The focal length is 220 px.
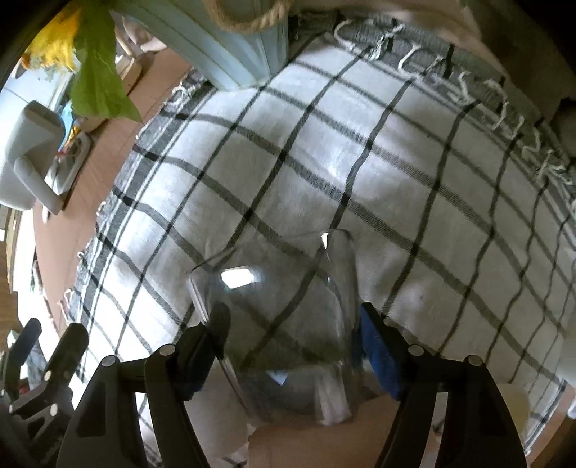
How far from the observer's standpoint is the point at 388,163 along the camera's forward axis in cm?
14.7

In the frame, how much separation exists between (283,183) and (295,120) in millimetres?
61

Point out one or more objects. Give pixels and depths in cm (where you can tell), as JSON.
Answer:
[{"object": "checked cloth", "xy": [324, 143], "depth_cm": 15.7}, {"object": "clear glass cup", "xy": [277, 309]}]

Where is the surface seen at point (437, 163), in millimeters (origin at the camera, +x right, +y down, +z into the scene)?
(117, -66, 139)

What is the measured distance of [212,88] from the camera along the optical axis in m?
0.189

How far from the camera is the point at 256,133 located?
0.552 ft

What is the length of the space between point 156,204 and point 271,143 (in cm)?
11.8

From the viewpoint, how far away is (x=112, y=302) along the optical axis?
0.174 m

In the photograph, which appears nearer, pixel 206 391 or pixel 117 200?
pixel 206 391

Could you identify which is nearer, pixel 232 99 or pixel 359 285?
pixel 359 285

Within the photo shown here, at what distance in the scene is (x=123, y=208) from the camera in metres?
0.185

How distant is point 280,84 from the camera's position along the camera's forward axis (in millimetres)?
173

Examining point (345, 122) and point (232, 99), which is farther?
point (232, 99)

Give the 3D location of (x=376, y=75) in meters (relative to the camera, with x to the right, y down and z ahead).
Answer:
(0.084, -0.170, 0.158)

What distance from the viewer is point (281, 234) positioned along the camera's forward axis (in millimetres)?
153

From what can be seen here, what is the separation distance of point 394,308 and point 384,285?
0.018m

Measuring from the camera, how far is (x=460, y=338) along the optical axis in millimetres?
121

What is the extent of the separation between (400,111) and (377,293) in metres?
0.154
